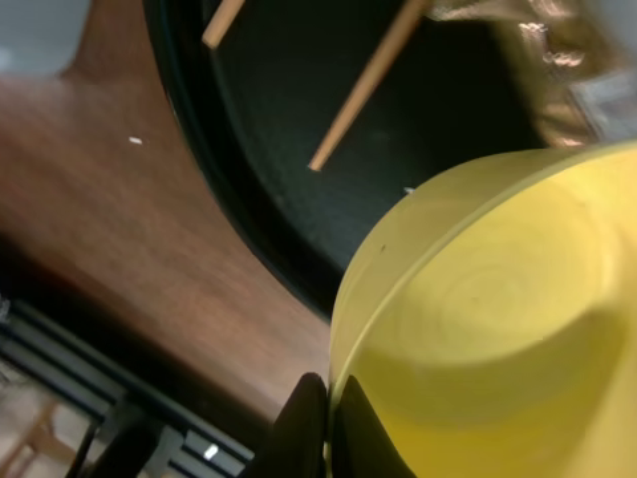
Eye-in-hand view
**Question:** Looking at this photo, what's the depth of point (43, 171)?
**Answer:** I'd estimate 23.8cm.

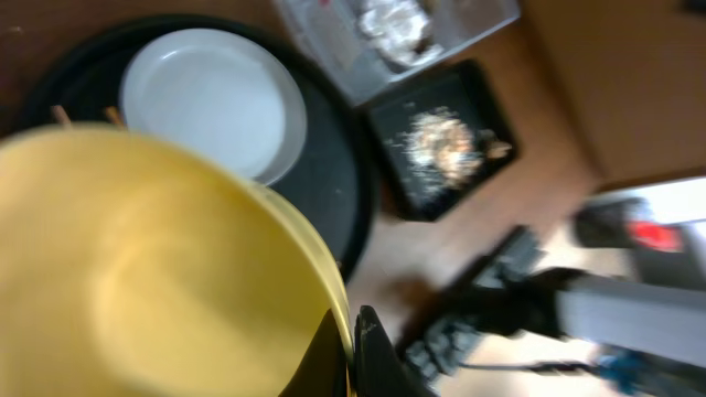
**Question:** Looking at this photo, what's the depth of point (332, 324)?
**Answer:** I'd estimate 8.1cm.

